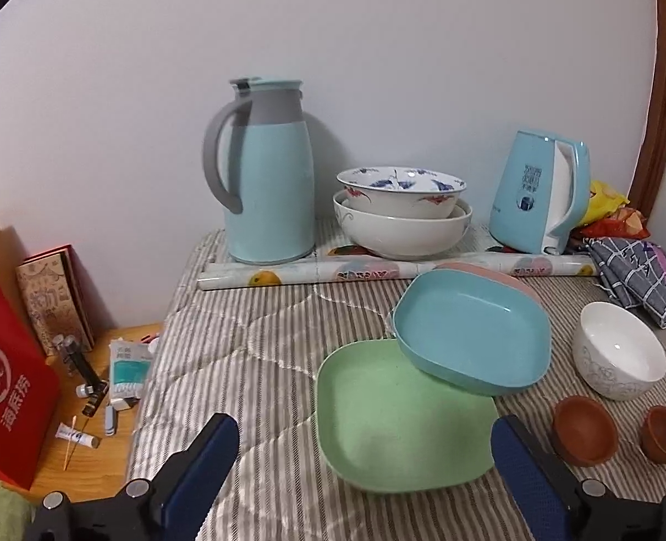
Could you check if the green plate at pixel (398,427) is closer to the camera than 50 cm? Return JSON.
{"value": true}
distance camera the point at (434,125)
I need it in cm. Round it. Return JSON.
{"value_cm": 51}
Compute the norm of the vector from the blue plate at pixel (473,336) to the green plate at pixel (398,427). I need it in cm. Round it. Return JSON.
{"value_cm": 11}
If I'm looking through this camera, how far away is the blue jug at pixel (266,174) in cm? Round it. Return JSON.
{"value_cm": 39}
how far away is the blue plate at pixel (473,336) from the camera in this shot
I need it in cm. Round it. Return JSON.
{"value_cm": 29}
